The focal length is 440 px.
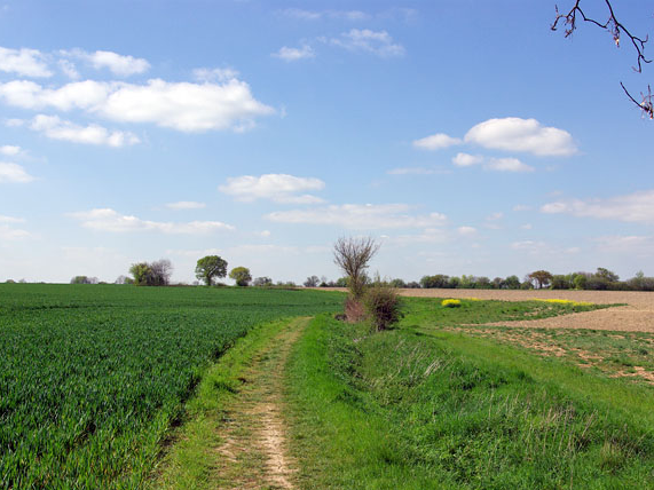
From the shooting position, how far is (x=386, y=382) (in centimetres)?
1310

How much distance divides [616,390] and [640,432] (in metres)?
5.88

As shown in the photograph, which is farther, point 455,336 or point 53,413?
point 455,336

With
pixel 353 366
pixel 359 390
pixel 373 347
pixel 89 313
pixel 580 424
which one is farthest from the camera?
pixel 89 313

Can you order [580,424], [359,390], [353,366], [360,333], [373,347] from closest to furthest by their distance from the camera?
1. [580,424]
2. [359,390]
3. [353,366]
4. [373,347]
5. [360,333]

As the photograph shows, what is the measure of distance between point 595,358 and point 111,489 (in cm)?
1966

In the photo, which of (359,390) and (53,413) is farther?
(359,390)

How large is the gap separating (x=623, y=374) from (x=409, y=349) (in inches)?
304

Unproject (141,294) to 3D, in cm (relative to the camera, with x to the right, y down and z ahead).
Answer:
(-3019, 817, 7283)

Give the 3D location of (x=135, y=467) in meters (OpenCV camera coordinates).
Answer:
(-2.89, 3.37, 6.76)

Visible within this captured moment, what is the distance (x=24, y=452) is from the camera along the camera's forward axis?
6.51m

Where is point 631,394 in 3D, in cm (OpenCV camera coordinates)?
(885, 435, 1275)

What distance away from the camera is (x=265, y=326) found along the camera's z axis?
30.3 m

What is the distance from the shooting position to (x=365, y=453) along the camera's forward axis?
24.3ft

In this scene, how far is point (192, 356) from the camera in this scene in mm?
15736

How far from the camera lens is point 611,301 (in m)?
58.5

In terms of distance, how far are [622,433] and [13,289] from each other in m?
81.9

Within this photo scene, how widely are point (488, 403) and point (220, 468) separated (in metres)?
5.86

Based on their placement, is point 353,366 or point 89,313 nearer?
point 353,366

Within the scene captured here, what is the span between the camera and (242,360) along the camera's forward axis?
1688cm

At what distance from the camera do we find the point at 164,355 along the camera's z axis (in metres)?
15.2

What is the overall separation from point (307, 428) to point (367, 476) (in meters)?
2.73

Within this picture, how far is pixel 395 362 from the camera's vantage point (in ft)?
49.5
